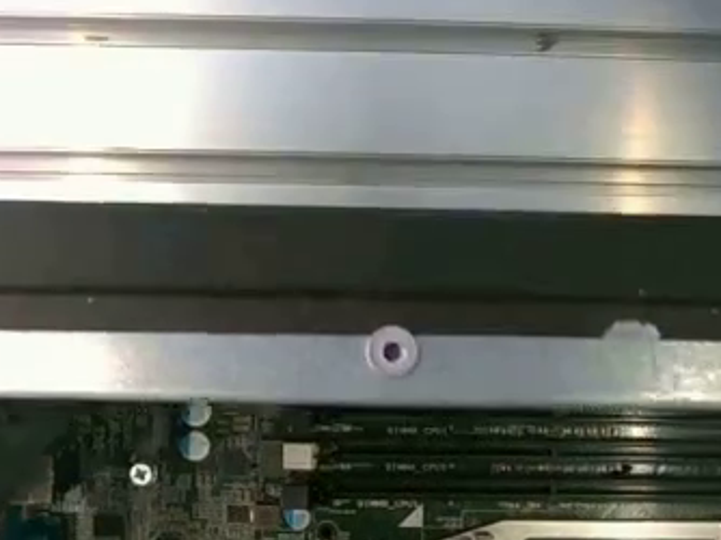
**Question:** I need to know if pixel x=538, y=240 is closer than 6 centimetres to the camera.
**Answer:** No

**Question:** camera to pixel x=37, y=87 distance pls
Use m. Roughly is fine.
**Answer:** 0.25

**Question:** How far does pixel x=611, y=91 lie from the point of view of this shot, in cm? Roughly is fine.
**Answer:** 27

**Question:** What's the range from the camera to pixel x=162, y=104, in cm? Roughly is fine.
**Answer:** 25

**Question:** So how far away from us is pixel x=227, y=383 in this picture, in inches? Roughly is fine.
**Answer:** 3

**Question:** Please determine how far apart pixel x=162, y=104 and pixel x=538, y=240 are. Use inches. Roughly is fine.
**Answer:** 8

